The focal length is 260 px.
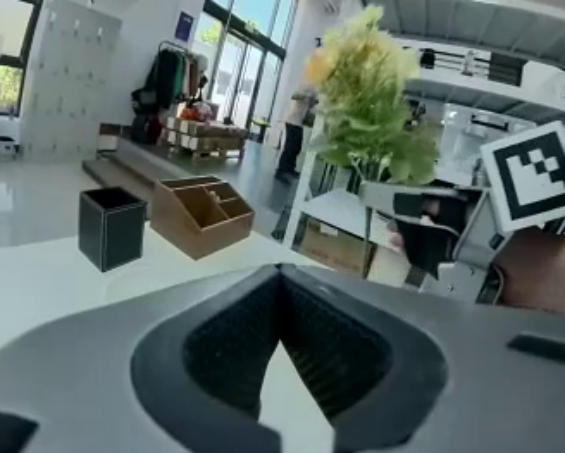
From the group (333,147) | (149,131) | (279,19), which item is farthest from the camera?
(279,19)

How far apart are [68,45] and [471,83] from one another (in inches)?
136.83

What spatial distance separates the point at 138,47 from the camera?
8.811 ft

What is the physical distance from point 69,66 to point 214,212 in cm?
297.1

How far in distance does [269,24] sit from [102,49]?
13.891ft

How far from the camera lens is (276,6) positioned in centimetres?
462.6

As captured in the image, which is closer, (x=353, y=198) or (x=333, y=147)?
(x=333, y=147)

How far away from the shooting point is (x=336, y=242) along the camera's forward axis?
1435 millimetres

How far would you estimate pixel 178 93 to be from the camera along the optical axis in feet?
10.23

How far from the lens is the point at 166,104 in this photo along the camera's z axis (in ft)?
10.13

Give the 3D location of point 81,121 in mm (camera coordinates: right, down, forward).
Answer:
(-2352, -1062, 2368)

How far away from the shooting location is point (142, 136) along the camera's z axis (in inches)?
119.76

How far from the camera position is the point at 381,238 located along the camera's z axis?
1.22m

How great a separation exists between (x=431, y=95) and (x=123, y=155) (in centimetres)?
321.4

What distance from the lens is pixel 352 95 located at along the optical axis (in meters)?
0.22

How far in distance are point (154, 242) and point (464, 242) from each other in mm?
538

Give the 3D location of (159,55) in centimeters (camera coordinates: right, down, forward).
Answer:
(-173.2, -224.3, 280.1)

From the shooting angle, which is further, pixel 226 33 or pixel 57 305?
pixel 226 33

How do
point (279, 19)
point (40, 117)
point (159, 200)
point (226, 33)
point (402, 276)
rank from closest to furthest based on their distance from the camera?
1. point (159, 200)
2. point (402, 276)
3. point (40, 117)
4. point (226, 33)
5. point (279, 19)

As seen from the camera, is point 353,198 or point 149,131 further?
point 149,131

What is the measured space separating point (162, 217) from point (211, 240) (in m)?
0.12

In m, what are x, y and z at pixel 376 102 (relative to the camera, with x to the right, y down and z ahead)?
(0.093, -0.114, 0.221)

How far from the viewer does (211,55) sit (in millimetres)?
3936
